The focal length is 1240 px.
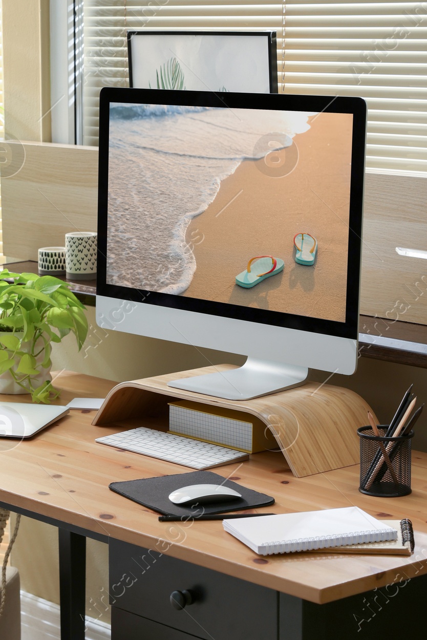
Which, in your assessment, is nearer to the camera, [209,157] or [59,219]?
[209,157]

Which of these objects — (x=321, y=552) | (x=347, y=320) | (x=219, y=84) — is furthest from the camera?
(x=219, y=84)

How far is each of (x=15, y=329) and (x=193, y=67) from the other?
2.38 ft

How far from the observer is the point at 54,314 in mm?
2517

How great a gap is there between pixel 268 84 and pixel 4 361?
0.79m

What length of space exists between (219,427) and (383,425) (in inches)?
14.3

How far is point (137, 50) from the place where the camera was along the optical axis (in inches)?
113

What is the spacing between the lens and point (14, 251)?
10.5 feet

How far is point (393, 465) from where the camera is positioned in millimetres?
1951

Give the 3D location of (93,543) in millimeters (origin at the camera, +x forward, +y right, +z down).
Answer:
(3093, -299, 558)

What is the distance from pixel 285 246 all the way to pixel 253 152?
17 centimetres

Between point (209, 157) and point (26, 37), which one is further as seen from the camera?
point (26, 37)

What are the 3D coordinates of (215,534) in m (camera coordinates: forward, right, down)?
(1.77, 0.00, 0.30)

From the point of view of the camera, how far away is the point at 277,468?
2098mm

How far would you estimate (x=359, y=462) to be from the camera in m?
2.15

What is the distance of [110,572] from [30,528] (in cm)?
151

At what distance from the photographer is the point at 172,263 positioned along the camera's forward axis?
2314mm

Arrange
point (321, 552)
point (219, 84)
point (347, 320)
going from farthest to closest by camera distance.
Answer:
point (219, 84), point (347, 320), point (321, 552)

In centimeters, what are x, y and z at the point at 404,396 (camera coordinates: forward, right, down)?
(213, 32, 13)

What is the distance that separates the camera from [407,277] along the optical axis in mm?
2353

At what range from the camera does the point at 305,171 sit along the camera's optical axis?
81.2 inches

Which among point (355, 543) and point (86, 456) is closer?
point (355, 543)

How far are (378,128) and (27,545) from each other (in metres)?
1.50
